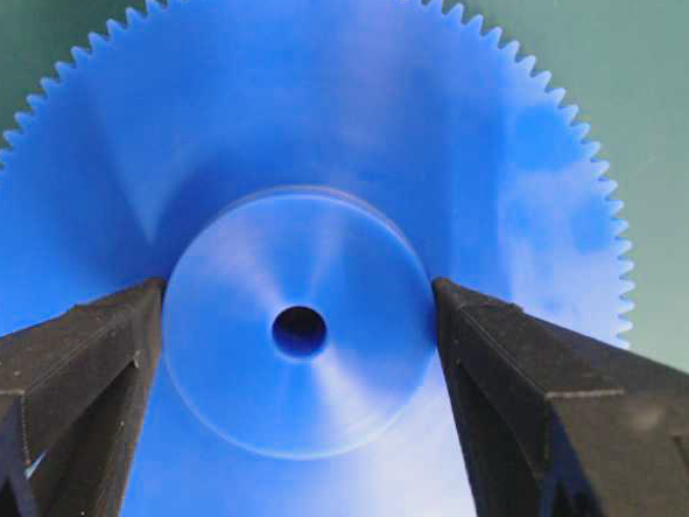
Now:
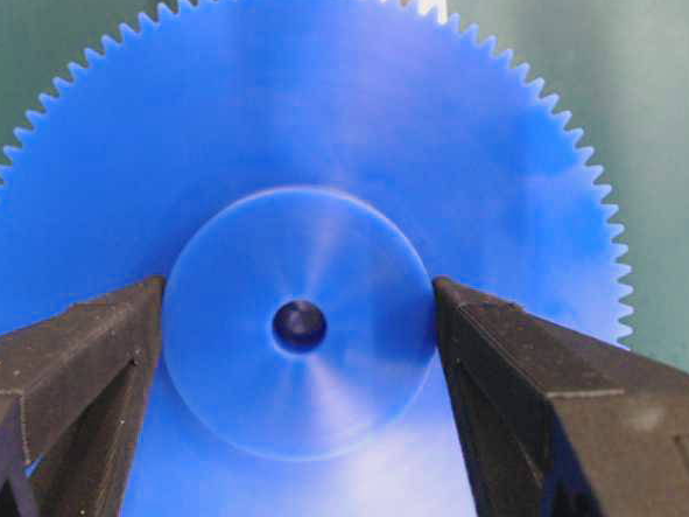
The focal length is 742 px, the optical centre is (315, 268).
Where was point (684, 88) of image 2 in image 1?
out of view
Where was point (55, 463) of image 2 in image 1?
on the gripper
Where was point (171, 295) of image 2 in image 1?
moved
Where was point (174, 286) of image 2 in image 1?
moved
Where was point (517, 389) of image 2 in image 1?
on the gripper
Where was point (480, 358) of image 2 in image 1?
on the gripper
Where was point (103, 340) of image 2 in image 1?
on the gripper
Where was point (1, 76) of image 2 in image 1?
out of view
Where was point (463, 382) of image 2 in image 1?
on the gripper
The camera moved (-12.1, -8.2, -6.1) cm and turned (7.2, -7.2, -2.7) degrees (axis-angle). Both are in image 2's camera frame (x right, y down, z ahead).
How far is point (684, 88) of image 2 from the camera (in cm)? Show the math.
Match in image 1: out of view, so can't triangulate
Depth ≈ 22.5 cm
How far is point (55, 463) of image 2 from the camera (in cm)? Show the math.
Match in image 1: it moves with the camera, so can't triangulate
Depth ≈ 13.0 cm
